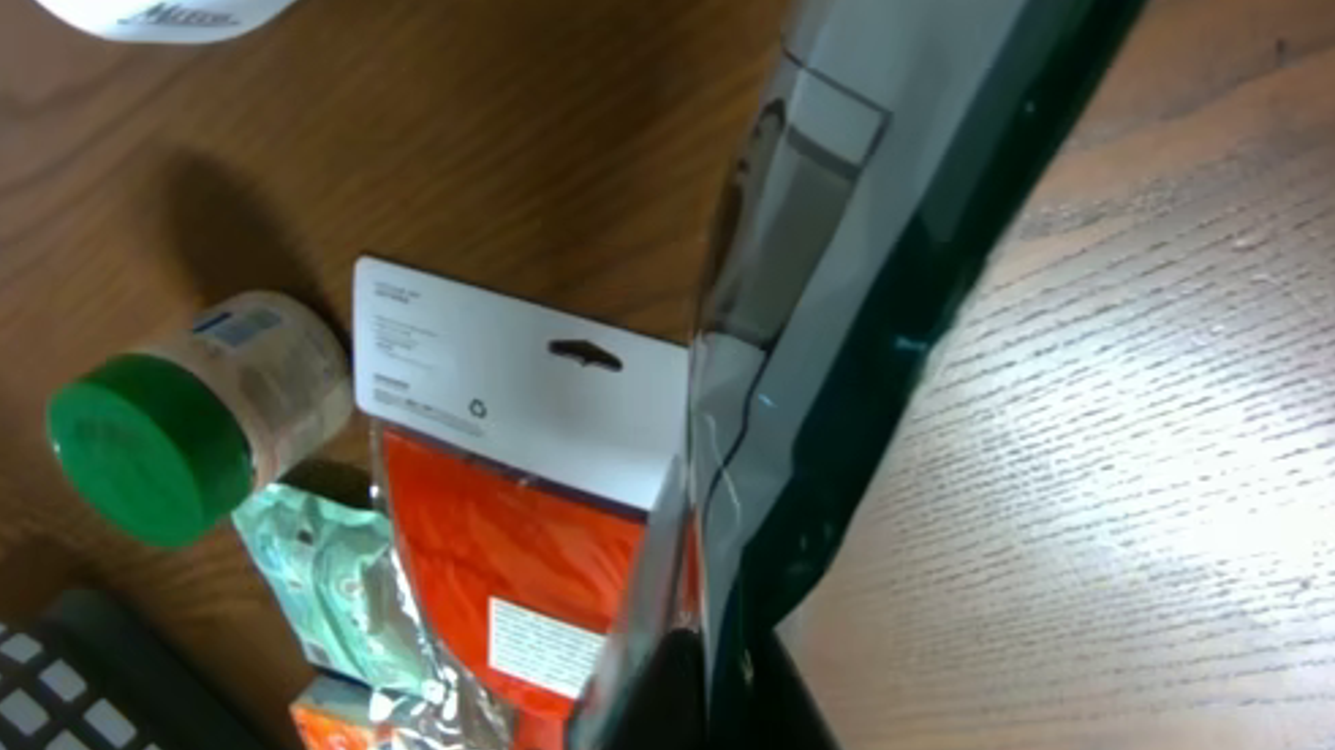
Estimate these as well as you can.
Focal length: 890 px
width of the green lid located at 150,447 in scene: 6 centimeters
the green lid located at 150,447 depth (from camera): 29 centimeters
